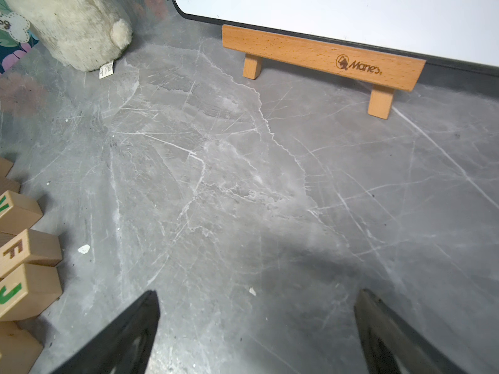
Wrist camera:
If the camera image is displayed rotated a half-turn, which side, left or right, would the wooden easel rail at (320, 56) be on relative to the plush toy at (78, 31)?
=> Left.
If a function returns true when its first argument is nearer the camera, does `check(the plush toy at (78, 31), the wooden easel rail at (320, 56))` return true?
=> No.
If a second camera were placed far out along the first camera's view direction, facing back at it, which object would it see as closer, the plush toy at (78, 31) or the wooden easel rail at (320, 56)?
=> The plush toy.
